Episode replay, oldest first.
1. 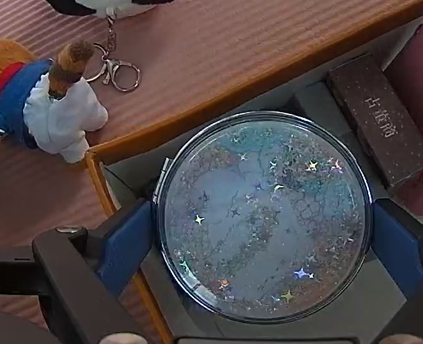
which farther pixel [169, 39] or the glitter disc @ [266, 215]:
Pixel [169, 39].
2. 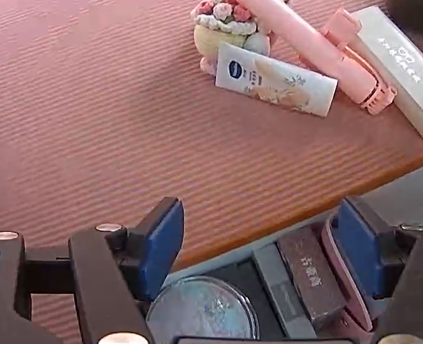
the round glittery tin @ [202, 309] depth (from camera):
26.9 cm.
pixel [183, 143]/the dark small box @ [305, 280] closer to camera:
The dark small box @ [305, 280].
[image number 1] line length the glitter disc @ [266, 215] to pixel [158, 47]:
17.9 cm.
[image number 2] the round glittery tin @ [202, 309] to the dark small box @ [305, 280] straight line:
6.2 cm.
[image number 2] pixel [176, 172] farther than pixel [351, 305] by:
11.1 cm.
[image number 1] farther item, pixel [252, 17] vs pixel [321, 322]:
Pixel [252, 17].
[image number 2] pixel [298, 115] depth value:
39.6 cm.
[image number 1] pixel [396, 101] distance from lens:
18.4 cm.
